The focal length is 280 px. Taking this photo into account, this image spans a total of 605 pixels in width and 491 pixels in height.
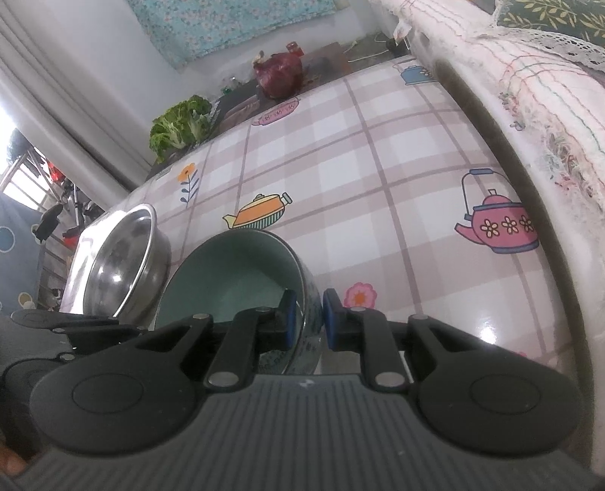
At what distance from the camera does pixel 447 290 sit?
14.3 cm

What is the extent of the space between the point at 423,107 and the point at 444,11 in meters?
0.14

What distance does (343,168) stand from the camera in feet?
0.77

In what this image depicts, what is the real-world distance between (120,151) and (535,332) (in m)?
1.91

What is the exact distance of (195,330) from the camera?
0.257 ft

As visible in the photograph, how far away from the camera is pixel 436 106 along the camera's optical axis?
0.745ft

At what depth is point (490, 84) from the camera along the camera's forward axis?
17.2 centimetres

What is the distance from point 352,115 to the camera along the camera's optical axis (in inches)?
10.74

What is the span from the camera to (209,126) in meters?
0.57

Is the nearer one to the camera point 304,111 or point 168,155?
point 304,111

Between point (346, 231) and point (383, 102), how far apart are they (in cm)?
15.6

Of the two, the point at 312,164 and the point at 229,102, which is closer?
the point at 312,164

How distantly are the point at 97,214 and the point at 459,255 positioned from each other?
8.318ft

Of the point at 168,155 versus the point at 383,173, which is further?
the point at 168,155

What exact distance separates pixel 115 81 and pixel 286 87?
1.52 m

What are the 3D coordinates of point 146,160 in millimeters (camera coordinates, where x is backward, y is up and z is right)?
(-1609, 465, -1049)

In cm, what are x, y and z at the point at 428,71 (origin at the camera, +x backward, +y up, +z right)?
(-26.5, 18.3, 14.1)

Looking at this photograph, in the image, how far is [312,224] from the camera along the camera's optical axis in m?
0.22

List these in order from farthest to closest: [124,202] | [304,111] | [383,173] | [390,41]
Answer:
[390,41] → [124,202] → [304,111] → [383,173]

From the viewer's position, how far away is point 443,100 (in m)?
0.23

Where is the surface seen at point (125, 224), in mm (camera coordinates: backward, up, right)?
(-309, 9, -232)

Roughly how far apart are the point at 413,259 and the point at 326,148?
14.3 centimetres

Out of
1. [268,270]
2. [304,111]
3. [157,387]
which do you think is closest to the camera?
[157,387]
